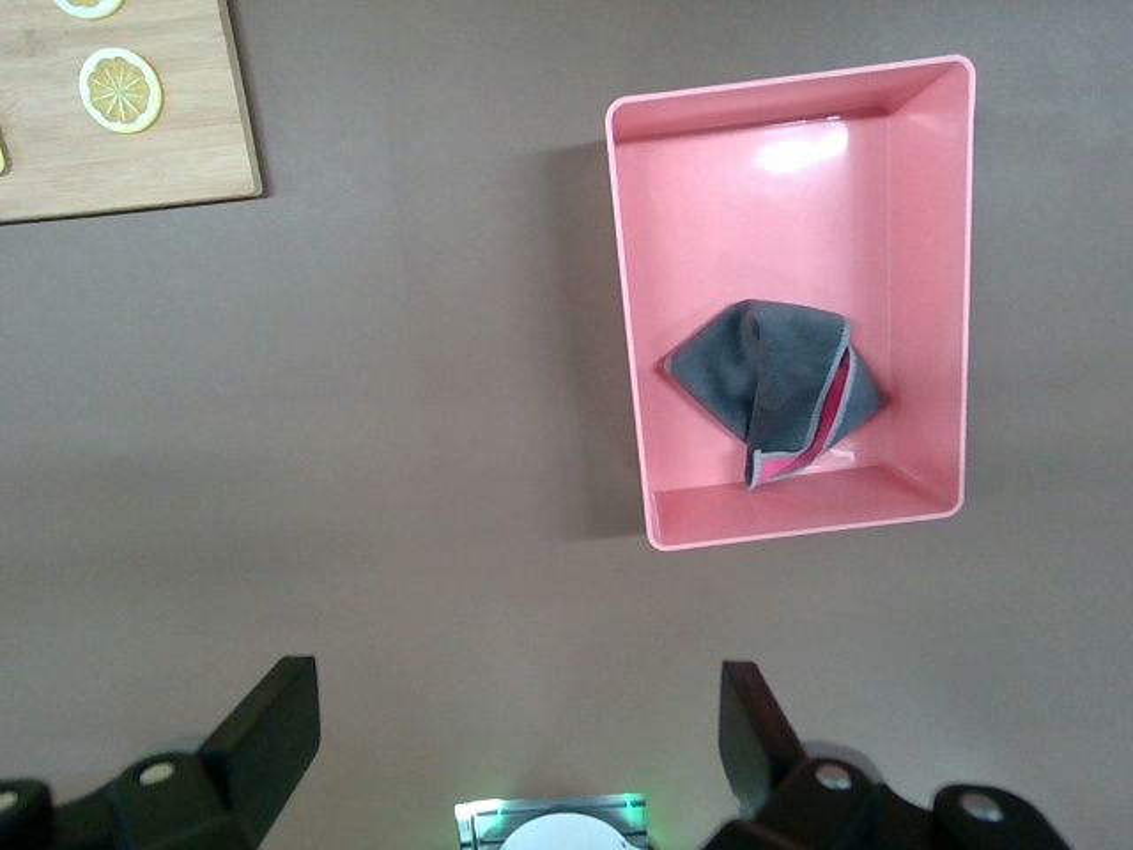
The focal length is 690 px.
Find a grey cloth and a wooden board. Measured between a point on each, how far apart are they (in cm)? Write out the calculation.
Grey cloth: at (762, 363), depth ≈ 56.1 cm
Wooden board: at (73, 167), depth ≈ 52.8 cm
Gap in the image plane ≈ 56.5 cm
Depth gap = 56.1 - 52.8 = 3.3 cm
Straight-line distance = sqrt(gap in the image plane^2 + depth gap^2) = sqrt(56.5^2 + 3.3^2) = 56.6 cm
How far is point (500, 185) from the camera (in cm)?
55.0
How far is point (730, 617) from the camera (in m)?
0.651
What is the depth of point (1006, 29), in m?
0.525
